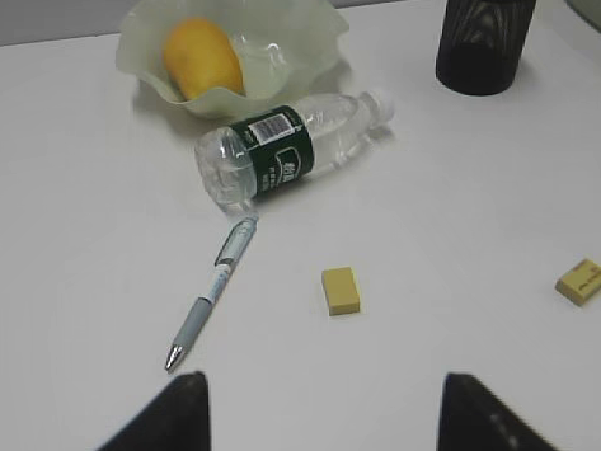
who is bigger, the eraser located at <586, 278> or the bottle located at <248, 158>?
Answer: The bottle.
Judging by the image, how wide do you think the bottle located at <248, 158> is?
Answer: 5.4 cm.
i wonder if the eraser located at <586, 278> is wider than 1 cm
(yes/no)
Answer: Yes.
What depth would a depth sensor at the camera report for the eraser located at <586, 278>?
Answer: 43.7 cm.
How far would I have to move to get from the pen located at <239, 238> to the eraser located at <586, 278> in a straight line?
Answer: 25.0 cm.
